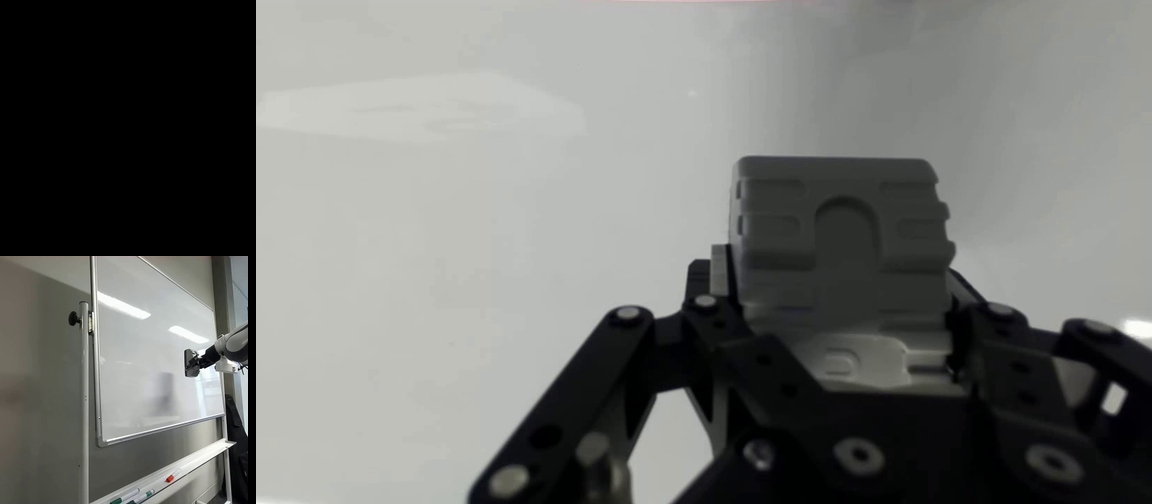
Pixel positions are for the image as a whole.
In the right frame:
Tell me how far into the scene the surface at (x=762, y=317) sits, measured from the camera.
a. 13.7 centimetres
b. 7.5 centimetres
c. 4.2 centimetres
a.
